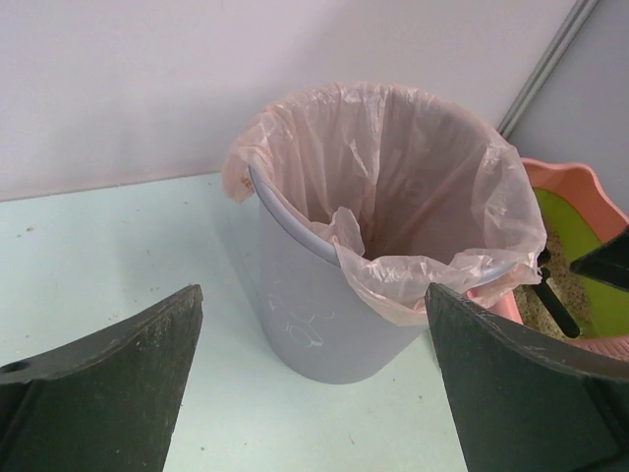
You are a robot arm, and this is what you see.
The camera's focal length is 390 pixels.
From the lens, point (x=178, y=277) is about 515 millimetres away.
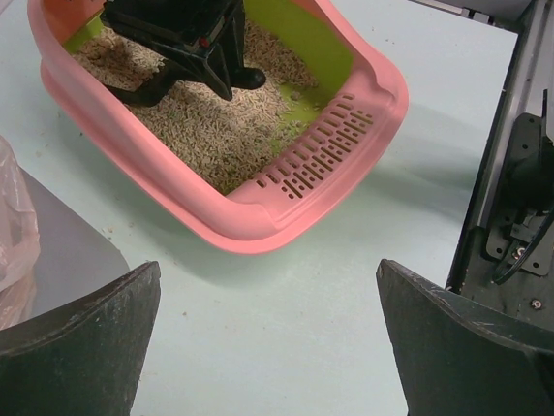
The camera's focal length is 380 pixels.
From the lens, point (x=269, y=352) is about 389 millimetres away.
